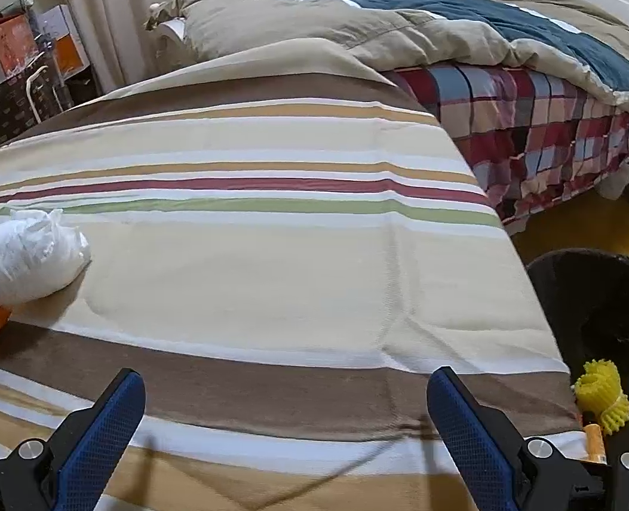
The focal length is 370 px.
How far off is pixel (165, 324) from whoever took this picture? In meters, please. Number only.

0.152

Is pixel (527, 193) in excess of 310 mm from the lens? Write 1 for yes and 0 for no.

1

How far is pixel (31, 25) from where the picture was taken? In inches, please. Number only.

37.5

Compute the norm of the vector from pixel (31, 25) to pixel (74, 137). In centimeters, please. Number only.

139.8

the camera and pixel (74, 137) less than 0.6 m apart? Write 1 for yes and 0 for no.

1

